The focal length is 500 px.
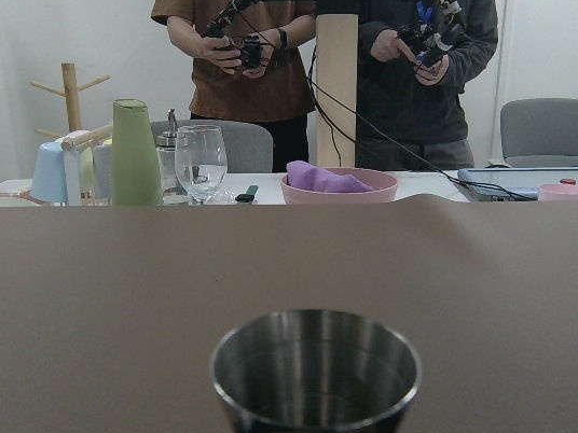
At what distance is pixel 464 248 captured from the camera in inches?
19.88

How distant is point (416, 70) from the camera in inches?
54.71

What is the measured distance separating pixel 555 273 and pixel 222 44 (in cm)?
124.8

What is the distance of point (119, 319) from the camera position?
1.223 ft

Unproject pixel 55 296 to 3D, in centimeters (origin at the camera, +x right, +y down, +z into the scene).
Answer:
(-18.9, 6.5, 40.9)

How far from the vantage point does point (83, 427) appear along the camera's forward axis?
0.867 feet

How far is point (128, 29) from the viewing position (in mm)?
2369

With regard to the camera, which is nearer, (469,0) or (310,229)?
(310,229)

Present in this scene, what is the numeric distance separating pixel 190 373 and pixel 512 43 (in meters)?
2.60

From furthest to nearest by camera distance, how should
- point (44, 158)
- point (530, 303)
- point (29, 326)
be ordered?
1. point (44, 158)
2. point (530, 303)
3. point (29, 326)

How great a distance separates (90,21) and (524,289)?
2446 mm

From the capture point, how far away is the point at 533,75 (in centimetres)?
249.8

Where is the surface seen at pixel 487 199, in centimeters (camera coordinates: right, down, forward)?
(41.0, -3.5, 103.1)

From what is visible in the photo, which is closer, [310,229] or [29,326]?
[29,326]

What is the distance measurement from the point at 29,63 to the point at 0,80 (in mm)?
166

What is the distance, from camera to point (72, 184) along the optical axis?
0.78 metres

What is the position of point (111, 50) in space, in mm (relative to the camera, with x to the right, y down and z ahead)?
(-849, -798, 2392)

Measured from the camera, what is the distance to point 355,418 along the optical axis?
0.491 ft

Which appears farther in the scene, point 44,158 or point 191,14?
point 191,14

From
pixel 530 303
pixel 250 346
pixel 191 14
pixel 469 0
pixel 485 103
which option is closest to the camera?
pixel 250 346

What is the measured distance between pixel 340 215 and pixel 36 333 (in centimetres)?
36.3

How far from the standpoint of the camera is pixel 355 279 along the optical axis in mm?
435

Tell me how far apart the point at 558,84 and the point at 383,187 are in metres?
2.14
